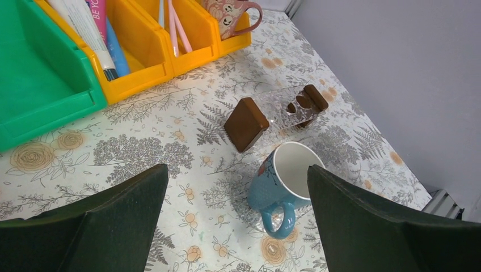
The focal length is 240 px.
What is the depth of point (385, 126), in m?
0.730
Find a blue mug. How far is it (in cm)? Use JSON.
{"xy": [278, 190], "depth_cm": 28.9}
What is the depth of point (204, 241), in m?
0.315
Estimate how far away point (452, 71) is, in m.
0.589
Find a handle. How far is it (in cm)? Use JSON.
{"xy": [285, 230], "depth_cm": 27.3}
